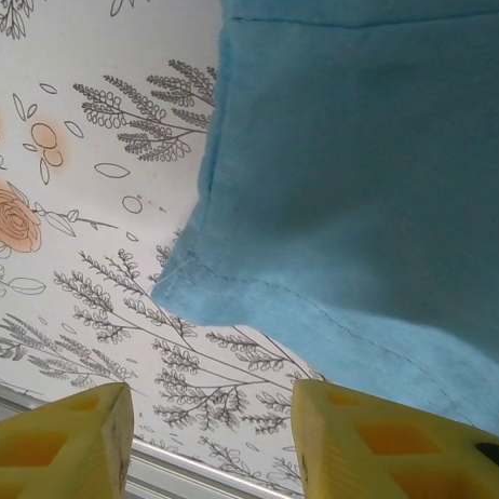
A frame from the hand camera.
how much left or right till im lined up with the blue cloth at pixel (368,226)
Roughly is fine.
4 cm to the right
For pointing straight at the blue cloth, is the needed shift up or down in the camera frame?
up
